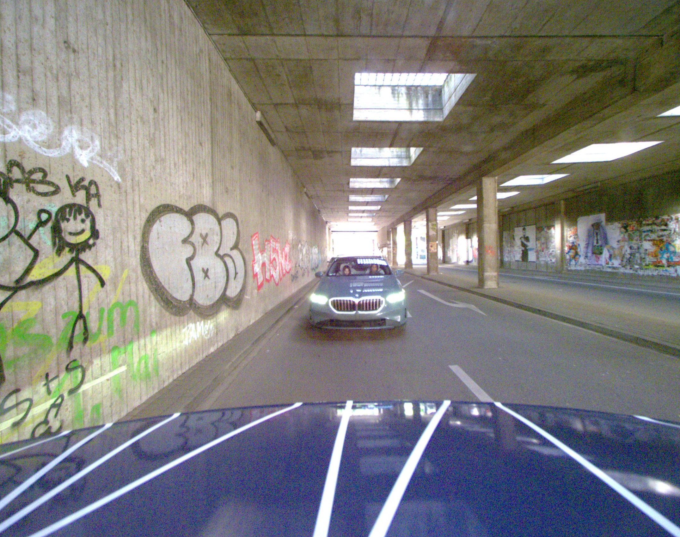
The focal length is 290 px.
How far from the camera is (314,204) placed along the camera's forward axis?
1883 cm

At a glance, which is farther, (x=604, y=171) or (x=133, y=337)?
(x=604, y=171)

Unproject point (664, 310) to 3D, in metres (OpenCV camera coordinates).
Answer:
(8.32, 1.07, 7.14)

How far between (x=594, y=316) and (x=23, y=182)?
9.05 m

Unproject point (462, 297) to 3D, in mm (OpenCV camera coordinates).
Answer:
(4311, 1012, 10004)

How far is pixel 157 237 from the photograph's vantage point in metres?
3.29

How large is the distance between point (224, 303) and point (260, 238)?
2476mm

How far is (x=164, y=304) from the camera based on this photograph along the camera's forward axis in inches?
134

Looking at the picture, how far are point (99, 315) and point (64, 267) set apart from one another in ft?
1.72

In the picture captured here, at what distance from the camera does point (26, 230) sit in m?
2.00

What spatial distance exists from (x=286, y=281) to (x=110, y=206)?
754 centimetres

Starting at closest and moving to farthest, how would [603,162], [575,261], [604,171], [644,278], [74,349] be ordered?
[74,349], [603,162], [604,171], [644,278], [575,261]

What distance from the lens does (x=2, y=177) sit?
1.84 metres

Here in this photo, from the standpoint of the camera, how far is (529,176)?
12.2 metres

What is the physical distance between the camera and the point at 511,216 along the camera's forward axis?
2280 cm

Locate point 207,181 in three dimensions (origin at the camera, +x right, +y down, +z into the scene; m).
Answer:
(-2.02, -1.34, 4.42)

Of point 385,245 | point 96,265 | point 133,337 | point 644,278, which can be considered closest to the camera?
point 96,265

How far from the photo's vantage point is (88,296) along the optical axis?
248cm

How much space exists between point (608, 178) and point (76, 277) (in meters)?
18.8

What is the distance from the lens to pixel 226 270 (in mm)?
5146

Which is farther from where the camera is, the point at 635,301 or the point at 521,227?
the point at 521,227

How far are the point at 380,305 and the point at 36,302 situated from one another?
4.10 metres

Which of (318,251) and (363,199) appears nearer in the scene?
(363,199)
